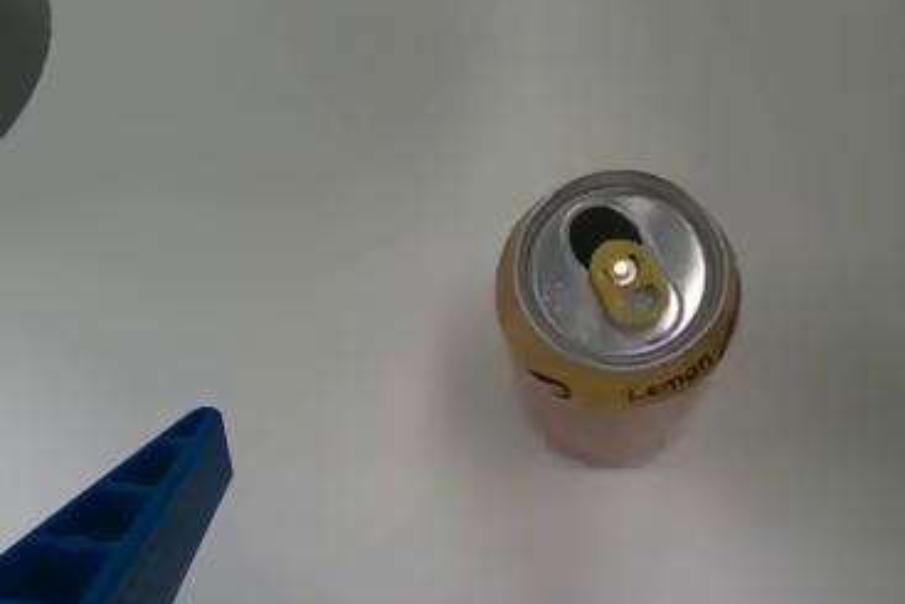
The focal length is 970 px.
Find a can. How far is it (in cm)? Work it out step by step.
Position in the image: (610, 314)
Edge pixels: (510, 348), (737, 283)
Size in pixels = sqrt((737 - 510)**2 + (348 - 283)**2) = 236 px
True size ~ 6.1 cm
Depth = focal length * true size / size in pixels = 970 * 6.1 / 236 = 25.1 cm
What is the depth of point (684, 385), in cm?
24.9
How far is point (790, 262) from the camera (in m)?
0.383
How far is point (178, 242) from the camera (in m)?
0.383
